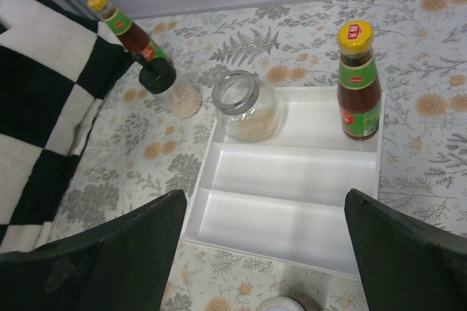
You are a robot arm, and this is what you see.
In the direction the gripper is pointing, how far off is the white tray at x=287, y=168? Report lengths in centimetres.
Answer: 19.2 centimetres
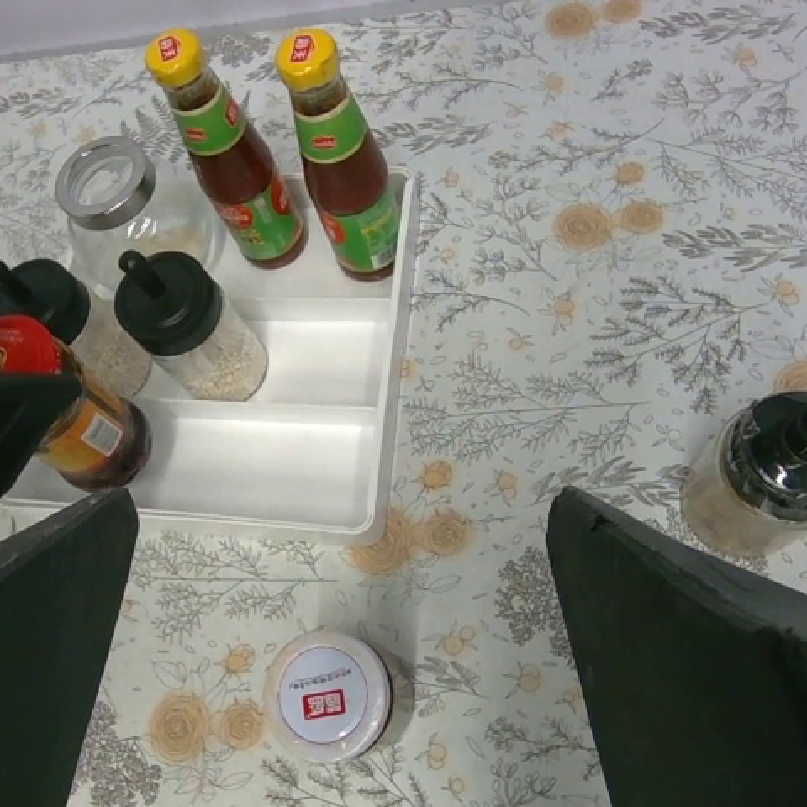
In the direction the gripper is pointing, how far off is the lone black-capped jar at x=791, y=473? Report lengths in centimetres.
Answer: 10.4 centimetres
